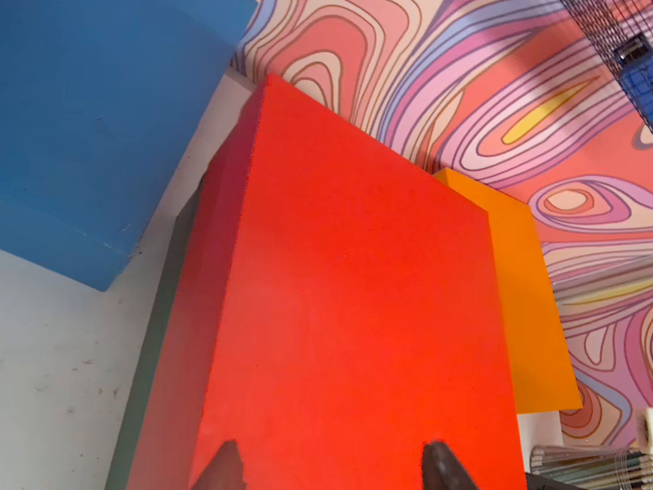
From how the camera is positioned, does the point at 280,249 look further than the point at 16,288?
No

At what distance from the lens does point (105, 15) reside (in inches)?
13.39

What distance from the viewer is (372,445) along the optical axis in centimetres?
21.7

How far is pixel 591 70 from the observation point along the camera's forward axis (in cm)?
52.3

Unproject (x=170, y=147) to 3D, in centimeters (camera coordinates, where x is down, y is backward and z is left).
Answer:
(-7.8, -33.6, 13.3)

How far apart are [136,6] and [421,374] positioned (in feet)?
1.268

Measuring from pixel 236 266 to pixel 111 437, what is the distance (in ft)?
0.805

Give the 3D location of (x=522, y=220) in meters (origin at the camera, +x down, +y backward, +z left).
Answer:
(-0.042, -0.702, -0.352)

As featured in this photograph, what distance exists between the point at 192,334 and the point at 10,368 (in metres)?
0.212

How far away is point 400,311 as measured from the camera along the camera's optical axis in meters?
0.262

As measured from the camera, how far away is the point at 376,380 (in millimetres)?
232

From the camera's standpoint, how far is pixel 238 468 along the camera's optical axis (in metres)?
0.089

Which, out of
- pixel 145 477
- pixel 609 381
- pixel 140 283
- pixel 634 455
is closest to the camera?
pixel 145 477

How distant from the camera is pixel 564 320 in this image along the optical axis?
2.987 ft

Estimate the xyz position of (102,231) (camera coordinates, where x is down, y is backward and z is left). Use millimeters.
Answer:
(-10, -283, 161)

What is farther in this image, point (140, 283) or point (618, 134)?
point (618, 134)

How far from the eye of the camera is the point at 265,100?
0.253 m

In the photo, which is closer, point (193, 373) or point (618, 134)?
point (193, 373)

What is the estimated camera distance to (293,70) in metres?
0.584

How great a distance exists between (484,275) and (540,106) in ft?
1.215

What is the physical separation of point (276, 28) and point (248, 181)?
0.396 meters

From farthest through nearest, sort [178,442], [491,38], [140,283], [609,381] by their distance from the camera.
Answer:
[609,381] > [491,38] > [140,283] > [178,442]

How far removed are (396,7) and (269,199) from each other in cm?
39.2
